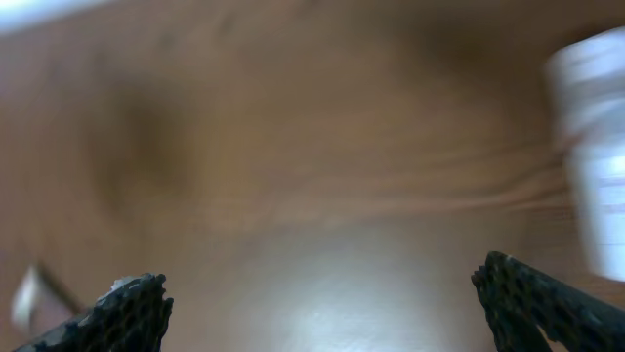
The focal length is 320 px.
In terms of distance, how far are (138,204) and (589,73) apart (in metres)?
0.499

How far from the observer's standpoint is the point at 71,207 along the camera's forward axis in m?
0.440

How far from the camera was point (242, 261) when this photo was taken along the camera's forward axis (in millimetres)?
368

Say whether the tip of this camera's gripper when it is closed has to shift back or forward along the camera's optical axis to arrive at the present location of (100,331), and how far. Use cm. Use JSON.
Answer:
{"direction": "back", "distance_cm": 2.8}

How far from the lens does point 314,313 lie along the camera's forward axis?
342 millimetres

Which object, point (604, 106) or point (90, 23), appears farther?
point (90, 23)

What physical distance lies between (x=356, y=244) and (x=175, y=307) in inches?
9.38

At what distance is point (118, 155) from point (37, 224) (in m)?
0.170

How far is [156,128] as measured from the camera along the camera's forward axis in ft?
1.351

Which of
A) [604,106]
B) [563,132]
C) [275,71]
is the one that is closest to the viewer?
[604,106]

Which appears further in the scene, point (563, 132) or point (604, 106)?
point (563, 132)

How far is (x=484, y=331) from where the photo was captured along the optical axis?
0.299 meters

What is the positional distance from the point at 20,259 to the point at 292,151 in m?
0.440

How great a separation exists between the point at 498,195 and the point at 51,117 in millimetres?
594

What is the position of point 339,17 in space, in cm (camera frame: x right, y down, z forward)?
(3.4, -17.8, 35.8)

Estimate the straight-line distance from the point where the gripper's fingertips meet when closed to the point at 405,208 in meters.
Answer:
0.251

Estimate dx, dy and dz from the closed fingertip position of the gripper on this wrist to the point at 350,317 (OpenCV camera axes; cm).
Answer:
(4.3, 11.5, 23.8)

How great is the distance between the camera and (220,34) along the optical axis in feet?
1.302

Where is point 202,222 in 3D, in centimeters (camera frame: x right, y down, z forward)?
(-13.0, 5.8, 38.5)

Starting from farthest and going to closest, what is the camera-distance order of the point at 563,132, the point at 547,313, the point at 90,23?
the point at 90,23, the point at 563,132, the point at 547,313

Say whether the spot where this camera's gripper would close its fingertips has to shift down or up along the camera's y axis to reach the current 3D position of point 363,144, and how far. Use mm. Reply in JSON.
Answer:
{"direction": "up", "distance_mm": 67}

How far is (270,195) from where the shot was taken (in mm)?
364

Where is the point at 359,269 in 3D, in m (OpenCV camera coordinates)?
(0.053, 0.100, 0.333)

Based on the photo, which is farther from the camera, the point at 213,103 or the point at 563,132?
the point at 213,103

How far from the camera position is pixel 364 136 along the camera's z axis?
0.341 m

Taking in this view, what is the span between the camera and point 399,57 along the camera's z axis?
1.108 feet

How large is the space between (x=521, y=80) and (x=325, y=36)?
20.7 cm
